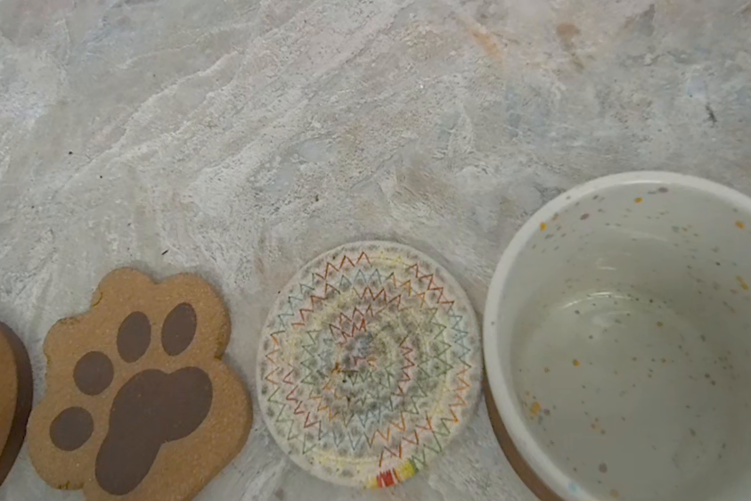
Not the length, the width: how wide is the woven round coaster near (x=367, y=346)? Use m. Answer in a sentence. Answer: The breadth of the woven round coaster near (x=367, y=346) is about 0.101 m.
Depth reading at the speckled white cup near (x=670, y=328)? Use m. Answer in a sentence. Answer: The speckled white cup near (x=670, y=328) is at a depth of 0.236 m.
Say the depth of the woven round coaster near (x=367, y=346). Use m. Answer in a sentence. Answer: Relative to the camera, the woven round coaster near (x=367, y=346) sits at a depth of 0.277 m.
